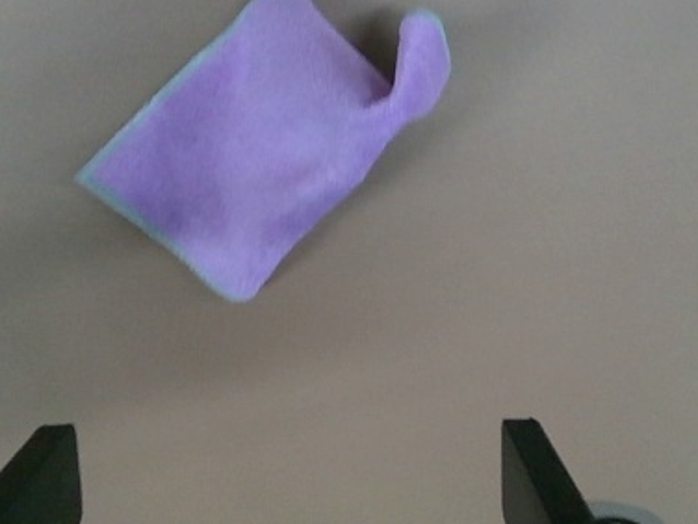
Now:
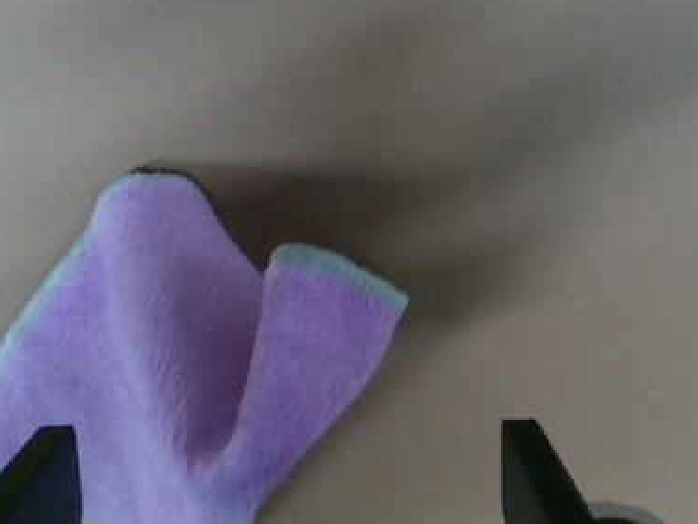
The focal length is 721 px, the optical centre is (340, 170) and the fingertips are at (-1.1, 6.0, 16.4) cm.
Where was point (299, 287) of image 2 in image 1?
[418, 33]
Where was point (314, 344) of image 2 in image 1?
[430, 57]
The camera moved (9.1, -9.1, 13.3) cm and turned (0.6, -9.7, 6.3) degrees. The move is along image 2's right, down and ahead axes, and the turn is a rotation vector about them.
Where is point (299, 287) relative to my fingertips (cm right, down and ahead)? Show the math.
In image 1: (418, 33)
Lens distortion: small
Corrected for the turn = (418, 33) rotated by (-0.6, 9.7, -6.3) degrees = (529, 22)
Shift in y = 22 - 287 = -265 px
Pixels from centre = 22 - 170 = -148 px
Depth = (focal length * move down - pixels from centre * move ahead) / shift = (721 * (-9.1) - (-148) * 13.3) / (-265) = (-6561.1 - (-1968.4)) / (-265) = -4592.7 / (-265) = 17.3 cm
Right of the camera = (x - centre x) * depth / focal length = (299 - 340) * 17.3 / 721 = -1.0 cm
Down from the camera = (y - centre y) * depth / focal length = (287 - 170) * 17.3 / 721 = 2.8 cm
Offset = (right, down, depth) - fingertips = (-1.0, 2.8, 17.3) - (-1.1, 6.0, 16.4) = (0.1, -3.2, 0.9) cm
Between the fingers? no
